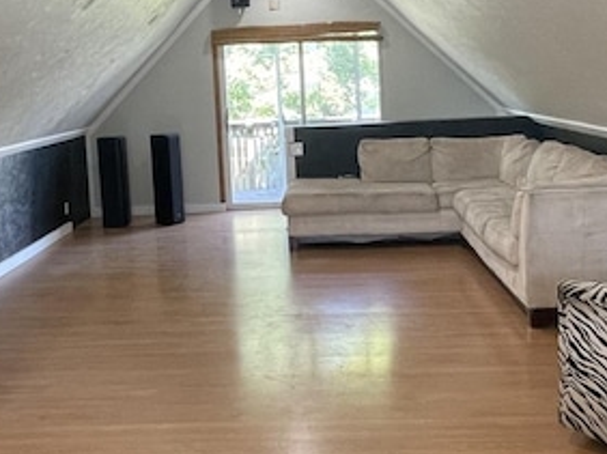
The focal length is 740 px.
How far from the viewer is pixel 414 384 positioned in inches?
135

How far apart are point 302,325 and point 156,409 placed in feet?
3.99

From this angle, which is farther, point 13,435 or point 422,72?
point 422,72

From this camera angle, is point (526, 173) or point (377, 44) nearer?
point (526, 173)

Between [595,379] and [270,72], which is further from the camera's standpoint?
[270,72]

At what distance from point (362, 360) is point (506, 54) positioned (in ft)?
8.43

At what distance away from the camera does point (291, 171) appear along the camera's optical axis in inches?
309

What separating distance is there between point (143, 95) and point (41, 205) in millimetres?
1843

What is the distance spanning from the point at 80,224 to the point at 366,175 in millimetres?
3049

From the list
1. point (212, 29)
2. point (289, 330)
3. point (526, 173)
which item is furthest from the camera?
point (212, 29)

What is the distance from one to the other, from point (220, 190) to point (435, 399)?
5.06 m

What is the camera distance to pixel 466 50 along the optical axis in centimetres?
607

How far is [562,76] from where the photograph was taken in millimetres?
4545

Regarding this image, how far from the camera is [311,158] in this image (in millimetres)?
6913

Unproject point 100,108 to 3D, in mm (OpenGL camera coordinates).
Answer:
(-2085, 1219, -7414)

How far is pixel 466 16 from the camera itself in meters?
4.91

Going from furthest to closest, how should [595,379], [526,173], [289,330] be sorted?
[526,173] > [289,330] > [595,379]

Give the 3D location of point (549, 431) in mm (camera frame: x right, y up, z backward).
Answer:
(943, -774, -2966)

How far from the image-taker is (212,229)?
7.14 meters

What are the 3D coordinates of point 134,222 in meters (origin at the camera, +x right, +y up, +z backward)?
(-1.75, 0.06, -7.61)

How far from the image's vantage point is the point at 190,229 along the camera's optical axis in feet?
23.6

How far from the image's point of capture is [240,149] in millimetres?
8005

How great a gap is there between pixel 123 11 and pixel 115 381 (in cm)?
275
